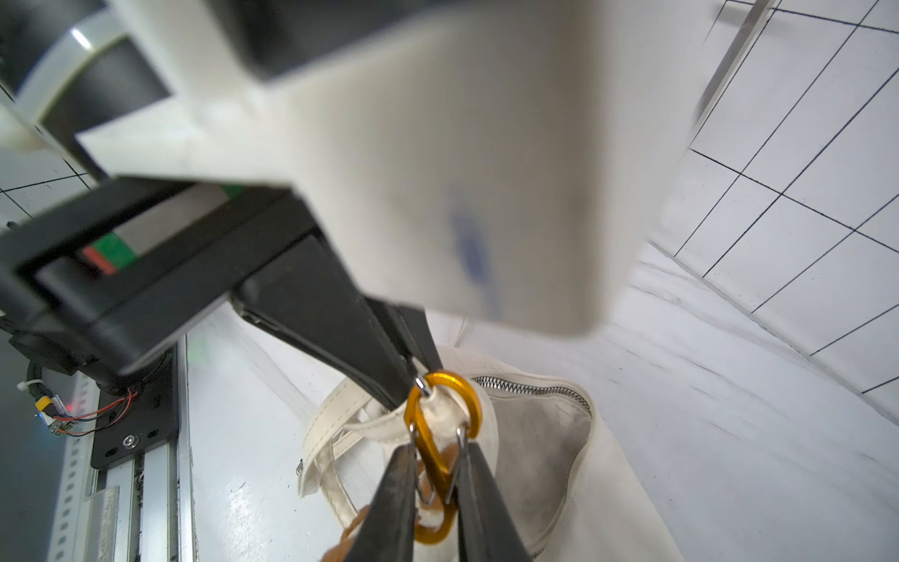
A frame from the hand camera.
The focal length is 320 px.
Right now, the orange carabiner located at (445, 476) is 0.004 meters from the gripper tips.
